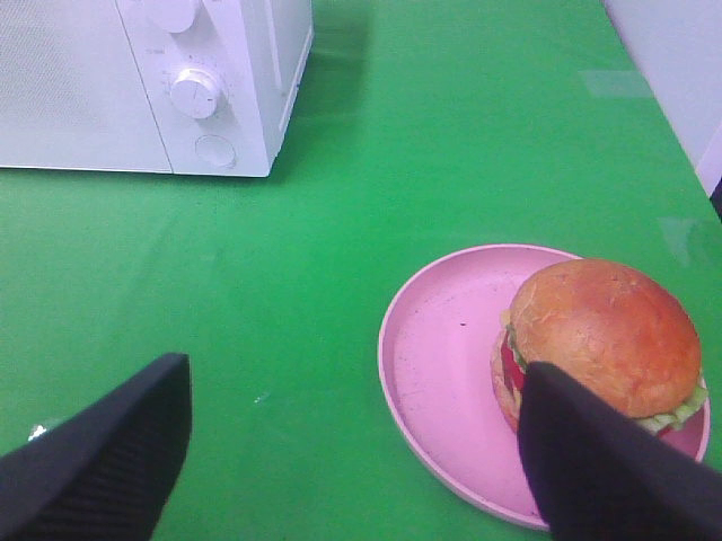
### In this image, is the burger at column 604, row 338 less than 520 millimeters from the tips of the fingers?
yep

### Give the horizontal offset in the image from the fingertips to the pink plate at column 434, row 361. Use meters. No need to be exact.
right by 0.06

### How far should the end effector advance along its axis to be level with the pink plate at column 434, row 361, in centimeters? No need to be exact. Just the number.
24

